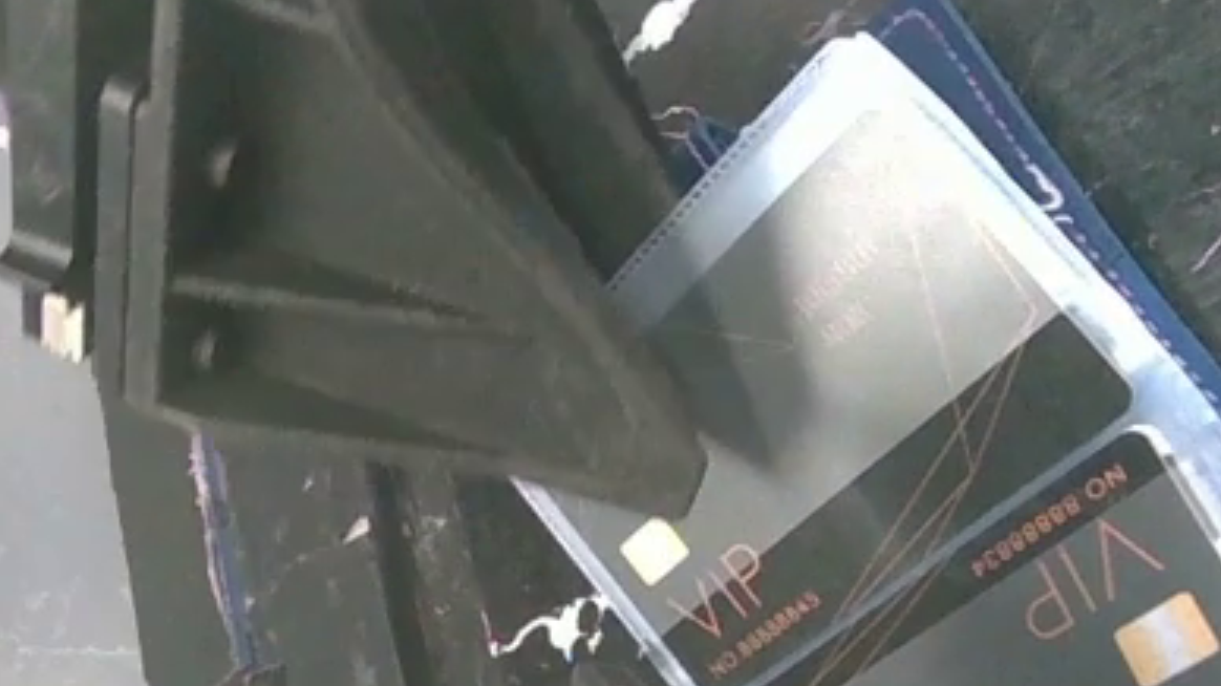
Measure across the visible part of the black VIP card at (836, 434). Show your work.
Physical size: about 5.5 cm
Endpoints: (712, 264), (927, 559)
Size in the image = sqrt((927 - 712)^2 + (559 - 264)^2) = 365 px
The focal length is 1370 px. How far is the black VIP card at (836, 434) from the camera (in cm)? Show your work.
Distance from the camera = focal length * physical size / size in the image = 1370 * 5.5 / 365 = 20.6 cm
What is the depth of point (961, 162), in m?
0.186
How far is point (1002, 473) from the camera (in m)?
0.184
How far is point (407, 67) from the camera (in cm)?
16.2
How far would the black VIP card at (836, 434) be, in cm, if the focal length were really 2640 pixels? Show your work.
Distance from the camera = focal length * physical size / size in the image = 2640 * 5.5 / 365 = 39.8 cm
